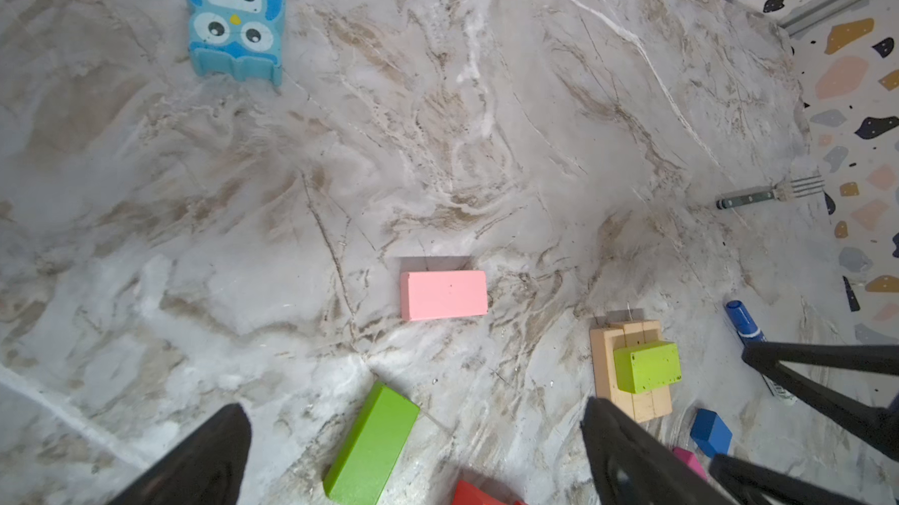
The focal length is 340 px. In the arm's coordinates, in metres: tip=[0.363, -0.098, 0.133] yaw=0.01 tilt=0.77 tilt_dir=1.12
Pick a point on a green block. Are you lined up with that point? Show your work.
Green block: pixel (358, 476)
Where the gripper would land if lowered vertically: (330, 362)
Error right in the image ≈ 0.015 m
Error up in the image ≈ -0.056 m
Image right, in the arm's axes = (cos(yaw), sin(yaw)) = (cos(0.01), sin(0.01)) = (1.000, 0.010)
Image up, in the arm's axes = (-sin(yaw), cos(yaw)) = (-0.010, 1.000)
Move = error right × image right + error up × image up = 0.015 × (1.000, 0.010) + (-0.056) × (-0.010, 1.000) = (0.016, -0.056) m
Target = tip + move = (0.363, -0.098) + (0.016, -0.056) = (0.379, -0.154) m
Distance to move = √(0.016² + (-0.056)²) = 0.058 m
Lined up (within 0.02 m)? 0.058 ≥ 0.02, so no
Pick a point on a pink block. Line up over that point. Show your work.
Pink block: pixel (439, 295)
Where the gripper would land if lowered vertically: (330, 362)
Error right in the image ≈ 0.066 m
Error up in the image ≈ 0.037 m
Image right, in the arm's axes = (cos(yaw), sin(yaw)) = (cos(0.01), sin(0.01)) = (1.000, 0.010)
Image up, in the arm's axes = (-sin(yaw), cos(yaw)) = (-0.010, 1.000)
Move = error right × image right + error up × image up = 0.066 × (1.000, 0.010) + 0.037 × (-0.010, 1.000) = (0.066, 0.038) m
Target = tip + move = (0.363, -0.098) + (0.066, 0.038) = (0.429, -0.060) m
Distance to move = √(0.066² + 0.038²) = 0.076 m
Lined up already (within 0.02 m)? 0.076 ≥ 0.02, so no
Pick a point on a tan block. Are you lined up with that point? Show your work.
Tan block: pixel (607, 337)
Where the gripper would land if lowered vertically: (330, 362)
Error right in the image ≈ 0.223 m
Error up in the image ≈ 0.007 m
Image right, in the arm's axes = (cos(yaw), sin(yaw)) = (cos(0.01), sin(0.01)) = (1.000, 0.010)
Image up, in the arm's axes = (-sin(yaw), cos(yaw)) = (-0.010, 1.000)
Move = error right × image right + error up × image up = 0.223 × (1.000, 0.010) + 0.007 × (-0.010, 1.000) = (0.223, 0.009) m
Target = tip + move = (0.363, -0.098) + (0.223, 0.009) = (0.586, -0.089) m
Distance to move = √(0.223² + 0.009²) = 0.223 m
Lined up (within 0.02 m)? 0.223 ≥ 0.02, so no
